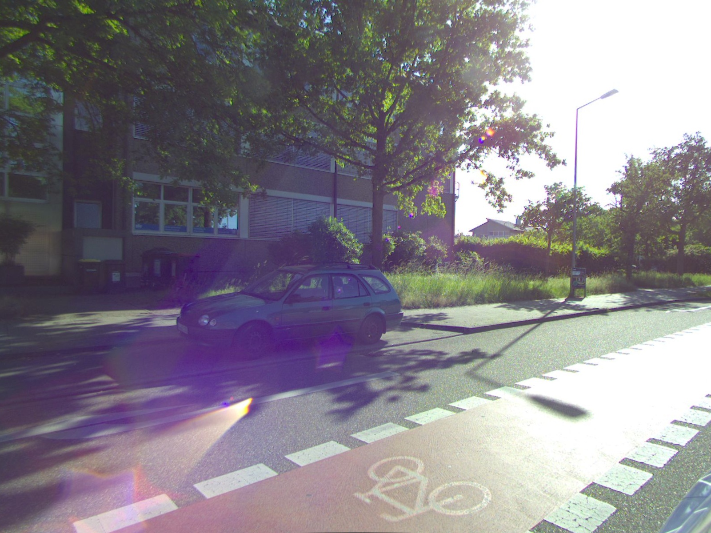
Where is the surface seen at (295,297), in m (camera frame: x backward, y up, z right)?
(-7.16, -0.48, -0.96)

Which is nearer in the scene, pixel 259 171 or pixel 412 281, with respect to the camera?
pixel 412 281

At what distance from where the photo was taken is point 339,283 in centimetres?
926

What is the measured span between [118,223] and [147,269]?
2581mm

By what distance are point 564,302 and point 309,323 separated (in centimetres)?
1202

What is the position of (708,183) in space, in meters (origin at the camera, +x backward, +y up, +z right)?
(-36.14, 6.63, 29.15)

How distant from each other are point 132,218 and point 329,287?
12.4 metres

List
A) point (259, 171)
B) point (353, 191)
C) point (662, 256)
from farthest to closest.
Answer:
point (662, 256), point (353, 191), point (259, 171)

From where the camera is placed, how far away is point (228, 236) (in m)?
20.6

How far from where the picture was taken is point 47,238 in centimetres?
1602

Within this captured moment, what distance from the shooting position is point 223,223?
22.6 meters

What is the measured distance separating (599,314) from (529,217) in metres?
9.98

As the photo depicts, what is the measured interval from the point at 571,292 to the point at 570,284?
1305mm

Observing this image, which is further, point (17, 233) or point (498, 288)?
point (498, 288)

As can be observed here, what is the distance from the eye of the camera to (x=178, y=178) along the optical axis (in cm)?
800

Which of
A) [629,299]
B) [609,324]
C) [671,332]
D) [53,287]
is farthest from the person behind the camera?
[629,299]

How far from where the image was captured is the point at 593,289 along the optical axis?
21257 mm

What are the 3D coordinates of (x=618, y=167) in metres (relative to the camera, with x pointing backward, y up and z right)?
(-30.05, 6.56, 18.07)

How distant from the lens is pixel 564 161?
622 inches

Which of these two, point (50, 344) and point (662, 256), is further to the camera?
point (662, 256)

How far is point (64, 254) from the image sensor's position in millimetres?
15804

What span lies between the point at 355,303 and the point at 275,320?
65.9 inches

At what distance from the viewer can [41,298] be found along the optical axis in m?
11.8
